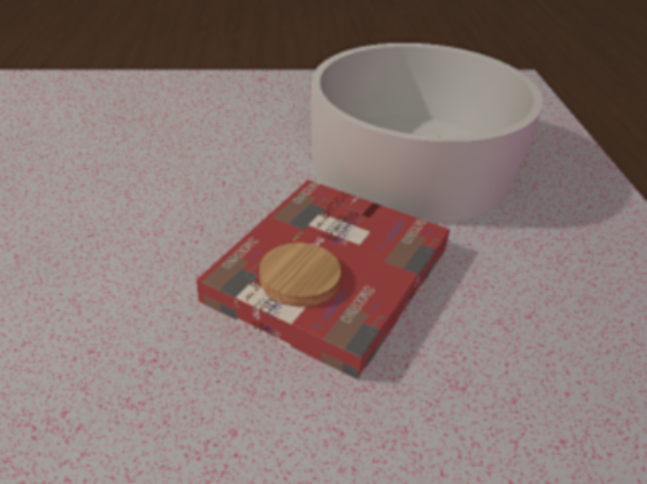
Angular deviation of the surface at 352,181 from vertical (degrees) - 4 degrees
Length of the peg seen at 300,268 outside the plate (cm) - 0.6 centimetres
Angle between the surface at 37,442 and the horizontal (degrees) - 0 degrees
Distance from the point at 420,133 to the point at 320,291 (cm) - 18.6 centimetres
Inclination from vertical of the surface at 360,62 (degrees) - 2 degrees
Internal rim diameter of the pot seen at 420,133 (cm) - 11.8 centimetres
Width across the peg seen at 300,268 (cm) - 3.6 centimetres
